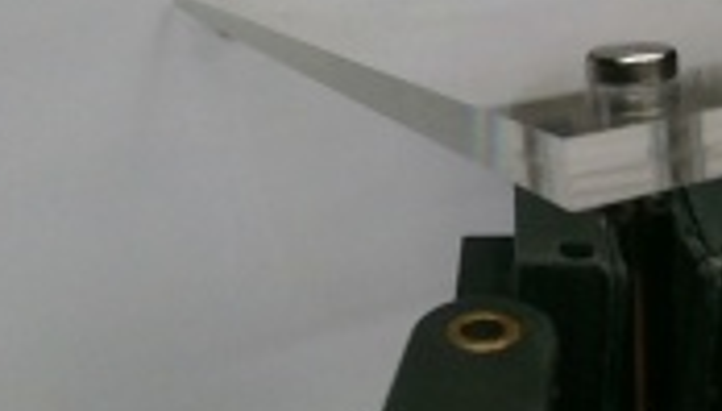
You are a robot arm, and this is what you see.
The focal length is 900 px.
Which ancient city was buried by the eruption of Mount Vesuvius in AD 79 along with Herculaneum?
Pompeii
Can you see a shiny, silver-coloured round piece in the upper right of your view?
Yes, there is a shiny silver-coloured round piece in the upper right.
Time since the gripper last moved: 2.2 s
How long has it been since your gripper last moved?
It has been 2.2 s since my gripper last moved.
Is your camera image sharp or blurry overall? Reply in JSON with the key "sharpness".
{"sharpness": "blurry"}
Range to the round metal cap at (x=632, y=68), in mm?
93
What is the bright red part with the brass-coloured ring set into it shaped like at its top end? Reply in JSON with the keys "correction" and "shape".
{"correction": "the part with the brass-coloured ring is black or very dark, not bright red", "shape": "rounded"}
